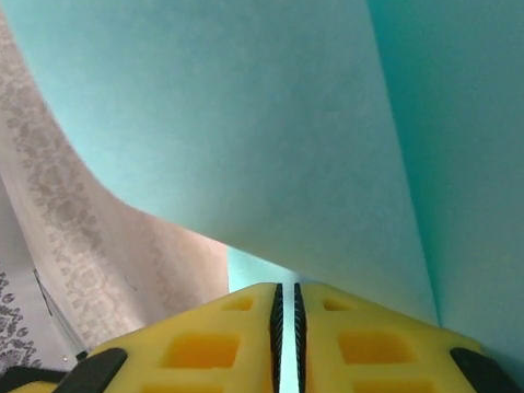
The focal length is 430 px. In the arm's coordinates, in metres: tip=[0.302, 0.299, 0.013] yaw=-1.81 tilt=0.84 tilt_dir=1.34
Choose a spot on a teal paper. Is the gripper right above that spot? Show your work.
Teal paper: pixel (196, 39)
Spot straight below the gripper: (291, 302)
Error right in the picture ≈ 0.000 m
Error up in the picture ≈ 0.060 m
Picture right, in the arm's axes = (cos(yaw), sin(yaw)) = (cos(-1.81), sin(-1.81)) = (-0.237, -0.972)
Picture up, in the arm's axes = (-sin(yaw), cos(yaw)) = (0.972, -0.237)
Move = error right × picture right + error up × picture up = 0.000 × (-0.237, -0.972) + 0.060 × (0.972, -0.237) = (0.058, -0.014) m
Target = tip + move = (0.302, 0.299) + (0.058, -0.014) = (0.360, 0.285) m
Distance to move = √(0.058² + (-0.014)²) = 0.060 m
Lined up (within 0.02 m)? 0.060 ≥ 0.02, so no
